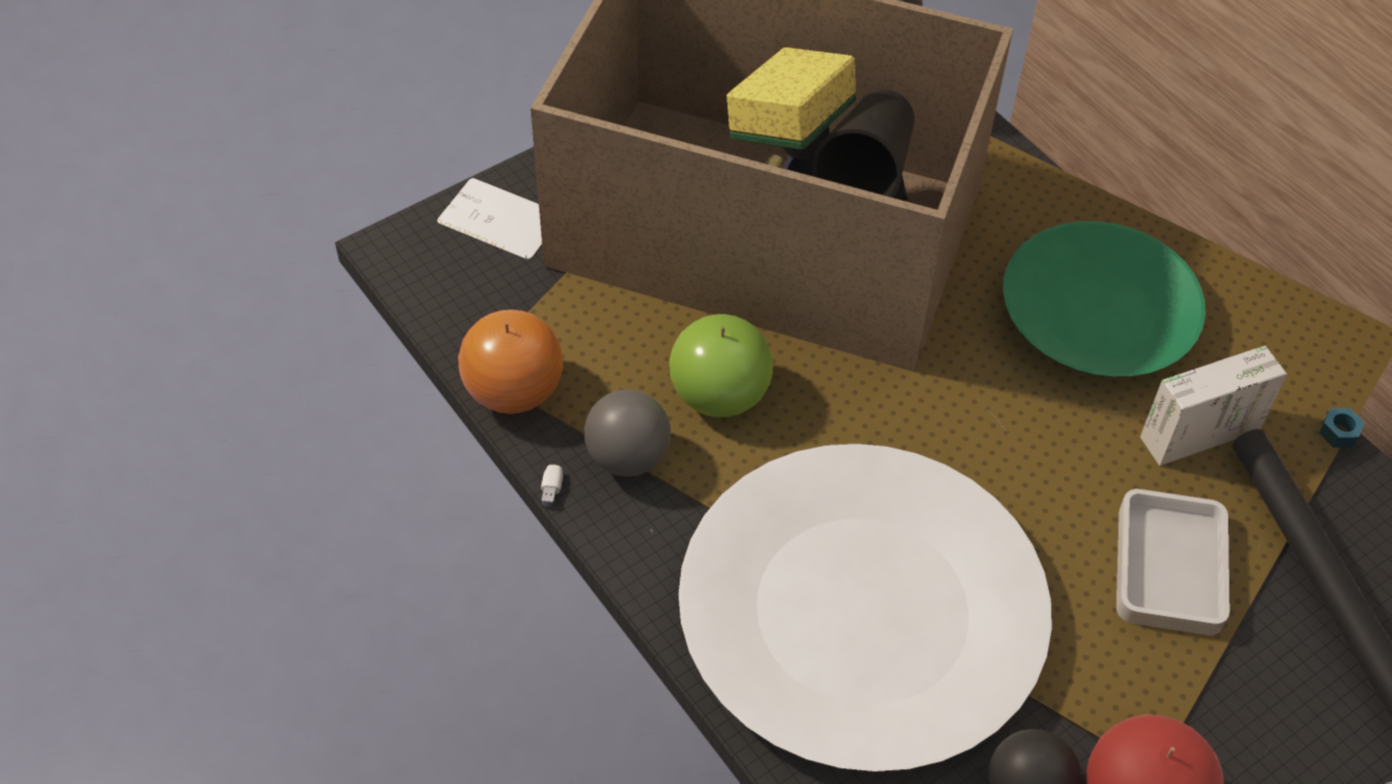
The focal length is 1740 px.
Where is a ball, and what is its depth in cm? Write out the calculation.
Position in the image: (627, 433)
Edges: (627, 390), (627, 476)
Apparent size = 476 − 390 = 86 px
True size ≈ 5.9 cm
Depth = focal length × true size / apparent size = 1740 × 5.9 / 86 = 119.4 cm
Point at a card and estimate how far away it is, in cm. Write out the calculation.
Position in the image: (495, 218)
Edges: (453, 199), (540, 234)
Apparent size = √((540 − 453)² + (234 − 199)²) = 94 px
True size ≈ 7.9 cm
Depth = focal length × true size / apparent size = 1740 × 7.9 / 94 = 146.2 cm
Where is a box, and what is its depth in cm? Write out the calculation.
Position in the image: (1212, 405)
Edges: (1144, 428), (1284, 380)
Apparent size = √((1284 − 1144)² + (428 − 380)²) = 148 px
True size ≈ 10.1 cm
Depth = focal length × true size / apparent size = 1740 × 10.1 / 148 = 118.7 cm
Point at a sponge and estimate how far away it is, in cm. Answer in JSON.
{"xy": [791, 98], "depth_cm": 122.9}
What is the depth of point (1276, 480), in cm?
121.9
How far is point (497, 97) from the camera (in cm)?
254.3
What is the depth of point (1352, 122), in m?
1.495
